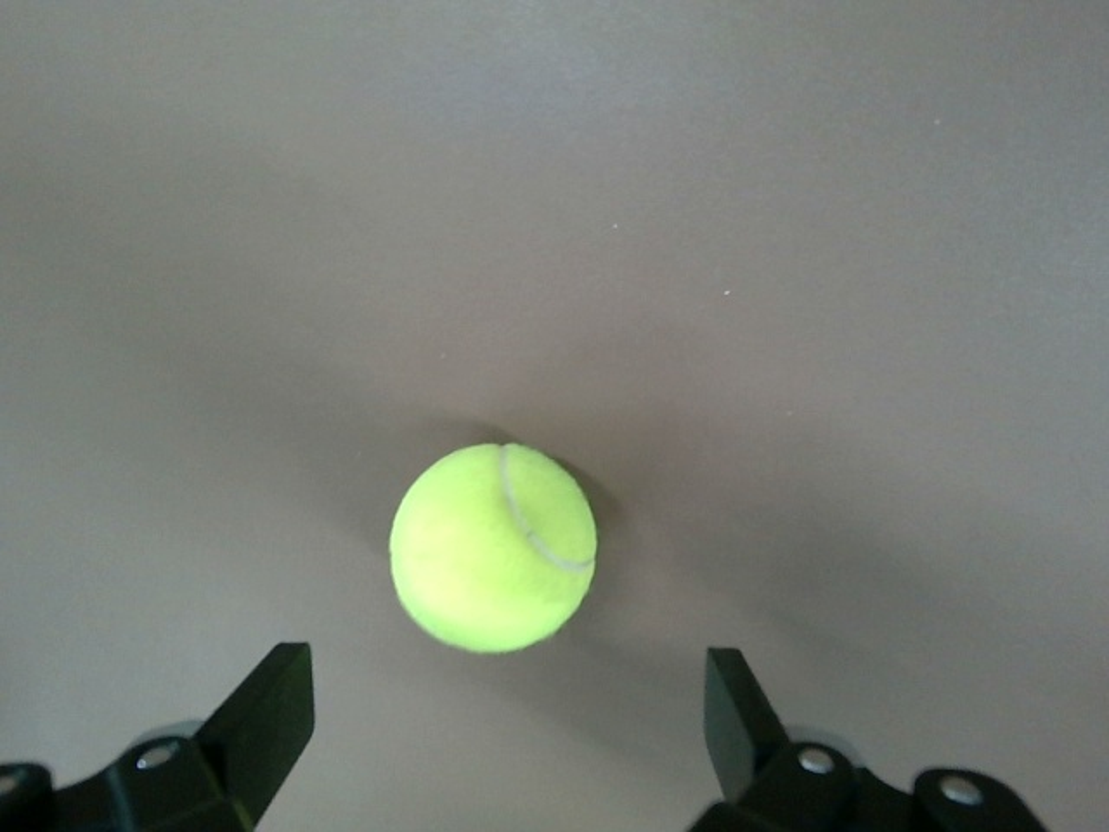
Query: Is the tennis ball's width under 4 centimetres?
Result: Nope
